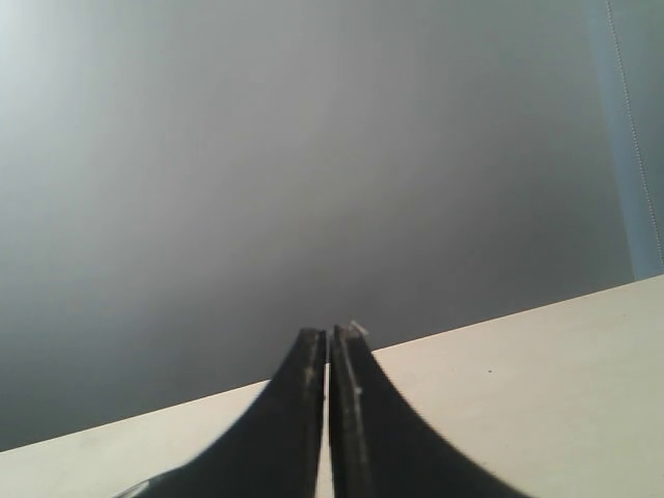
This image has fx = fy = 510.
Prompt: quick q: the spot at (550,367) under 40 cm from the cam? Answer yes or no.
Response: no

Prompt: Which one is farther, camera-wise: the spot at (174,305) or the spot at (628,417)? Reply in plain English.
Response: Probably the spot at (174,305).

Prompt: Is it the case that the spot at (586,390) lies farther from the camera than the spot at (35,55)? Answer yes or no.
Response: no

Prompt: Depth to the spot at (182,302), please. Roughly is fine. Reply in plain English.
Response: It's roughly 92 cm from the lens.

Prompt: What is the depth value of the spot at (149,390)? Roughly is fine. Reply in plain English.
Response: I'd say 96 cm.

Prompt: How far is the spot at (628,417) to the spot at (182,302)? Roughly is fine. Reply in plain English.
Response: I'd say 71 cm.

